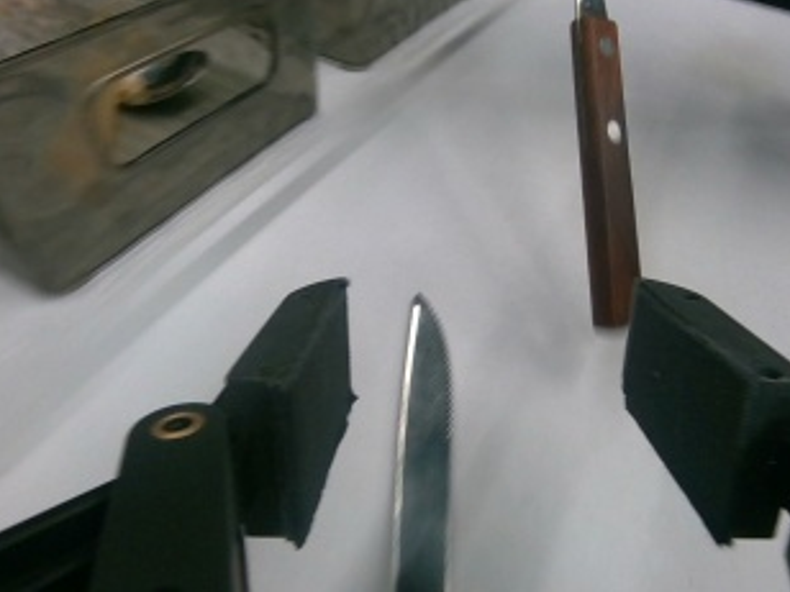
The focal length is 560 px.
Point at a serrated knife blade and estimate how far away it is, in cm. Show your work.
Location: (421, 426)
Edge pixels: (396, 443), (450, 443)
Size in pixels = 450 − 396 = 54 px
Physical size ≈ 1.6 cm
Distance = focal length × physical size / size in pixels = 560 × 1.6 / 54 = 16.6 cm
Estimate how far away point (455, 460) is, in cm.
16.4
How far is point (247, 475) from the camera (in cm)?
7.2
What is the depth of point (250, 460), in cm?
7.2
